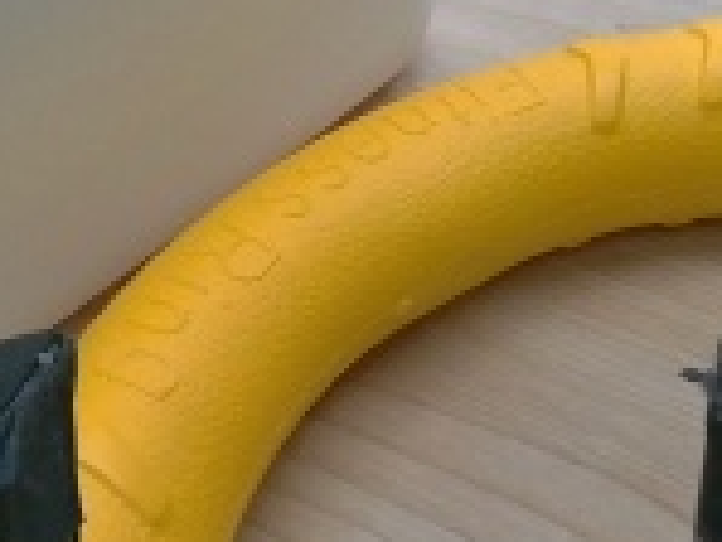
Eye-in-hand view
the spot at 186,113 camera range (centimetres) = 22.4
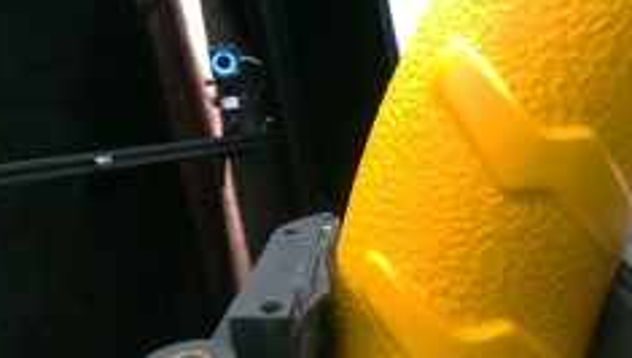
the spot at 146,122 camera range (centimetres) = 142.4
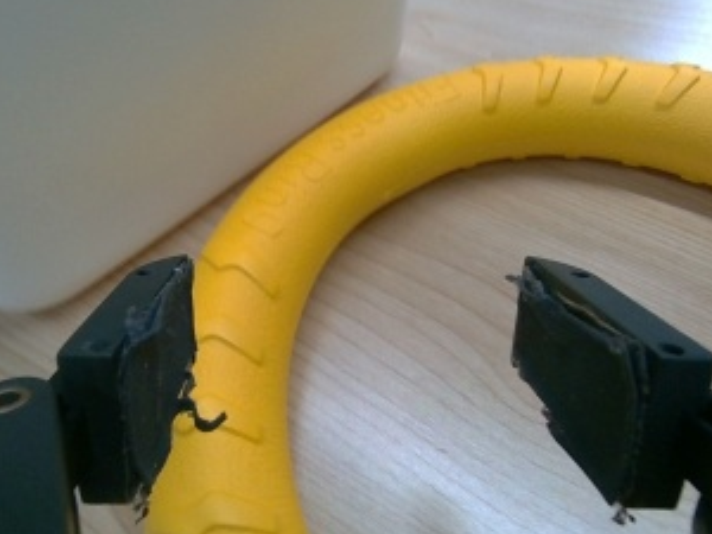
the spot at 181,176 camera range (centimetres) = 19.9
